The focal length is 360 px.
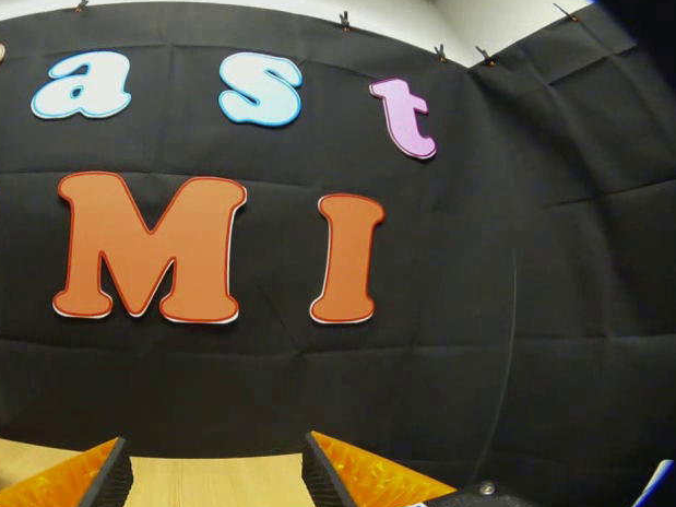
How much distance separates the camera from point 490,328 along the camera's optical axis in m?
0.93

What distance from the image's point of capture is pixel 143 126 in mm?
596

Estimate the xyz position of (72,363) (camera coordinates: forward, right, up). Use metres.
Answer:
(0.505, -0.504, -0.248)

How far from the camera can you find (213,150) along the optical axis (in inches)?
25.92

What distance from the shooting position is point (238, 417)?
663 millimetres

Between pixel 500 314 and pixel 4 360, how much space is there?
4.138 feet

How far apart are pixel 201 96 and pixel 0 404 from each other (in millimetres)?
916

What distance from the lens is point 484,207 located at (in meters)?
0.98

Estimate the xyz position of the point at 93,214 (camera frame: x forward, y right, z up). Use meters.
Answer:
(0.530, -0.444, 0.094)

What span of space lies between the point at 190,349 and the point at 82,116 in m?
0.61

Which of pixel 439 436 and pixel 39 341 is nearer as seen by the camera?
pixel 39 341

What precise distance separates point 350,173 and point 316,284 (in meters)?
0.30

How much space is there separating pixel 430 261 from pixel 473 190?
294mm

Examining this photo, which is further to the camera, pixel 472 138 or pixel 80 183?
pixel 472 138

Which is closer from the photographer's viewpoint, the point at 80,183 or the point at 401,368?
the point at 80,183

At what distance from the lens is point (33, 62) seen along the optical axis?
481mm

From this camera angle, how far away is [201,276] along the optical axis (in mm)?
629

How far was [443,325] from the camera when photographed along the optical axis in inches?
35.20

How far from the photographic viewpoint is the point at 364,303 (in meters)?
0.81

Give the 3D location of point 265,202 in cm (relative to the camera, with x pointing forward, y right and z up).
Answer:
(70.0, -14.3, 11.8)

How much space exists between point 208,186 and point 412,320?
0.60 metres
